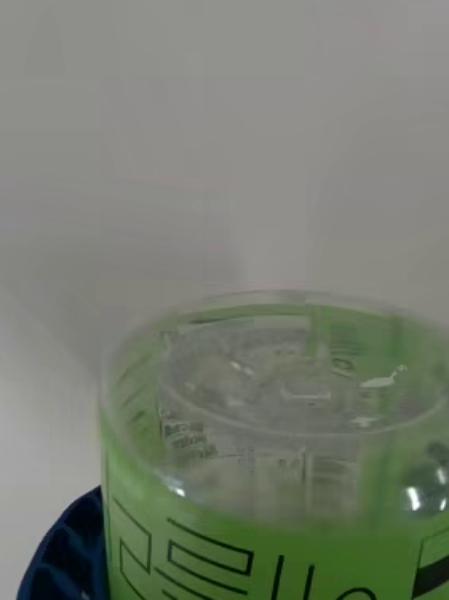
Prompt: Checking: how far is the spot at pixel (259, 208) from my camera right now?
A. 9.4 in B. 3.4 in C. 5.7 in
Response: C

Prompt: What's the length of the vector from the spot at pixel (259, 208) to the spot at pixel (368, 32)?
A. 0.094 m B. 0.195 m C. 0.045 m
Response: C

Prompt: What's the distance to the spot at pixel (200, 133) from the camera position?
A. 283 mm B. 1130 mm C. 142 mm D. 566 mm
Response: C

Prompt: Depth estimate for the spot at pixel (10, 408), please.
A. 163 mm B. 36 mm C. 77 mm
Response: A

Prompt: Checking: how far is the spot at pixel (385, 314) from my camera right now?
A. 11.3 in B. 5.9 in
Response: B

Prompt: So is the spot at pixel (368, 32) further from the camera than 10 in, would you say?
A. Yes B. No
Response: B

